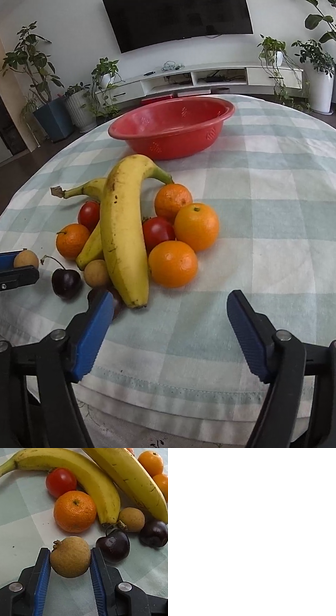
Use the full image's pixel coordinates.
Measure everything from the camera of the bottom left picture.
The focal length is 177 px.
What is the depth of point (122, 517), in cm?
16.7
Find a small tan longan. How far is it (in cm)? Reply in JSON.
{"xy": [70, 560], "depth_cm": 10.9}
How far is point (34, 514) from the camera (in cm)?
17.7
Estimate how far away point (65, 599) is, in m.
0.131
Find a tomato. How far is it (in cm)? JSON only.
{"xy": [61, 481], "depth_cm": 17.7}
